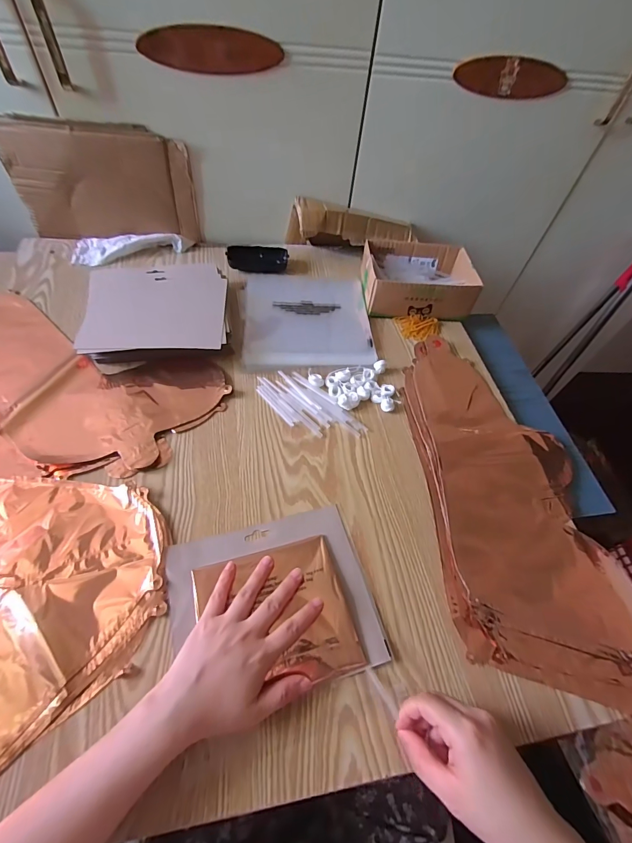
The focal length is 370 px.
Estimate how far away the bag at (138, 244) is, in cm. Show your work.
Edges: (71, 255), (193, 243)
Real span ~ 22.0 cm
Span in pixels = sqrt((193 - 71)**2 + (255 - 243)**2) = 123 px
Depth = focal length * real span / span in pixels = 370 * 22.0 / 123 = 66.2 cm
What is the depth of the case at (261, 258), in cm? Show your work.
Edges: (226, 259), (288, 260)
Real span ~ 11.4 cm
Span in pixels = sqrt((288 - 226)**2 + (260 - 259)**2) = 62 px
Depth = focal length * real span / span in pixels = 370 * 11.4 / 62 = 68.0 cm
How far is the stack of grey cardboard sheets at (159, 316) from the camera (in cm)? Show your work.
Edges: (84, 313), (226, 306)
Real span ~ 21.4 cm
Span in pixels = sqrt((226 - 84)**2 + (313 - 306)**2) = 142 px
Depth = focal length * real span / span in pixels = 370 * 21.4 / 142 = 55.8 cm
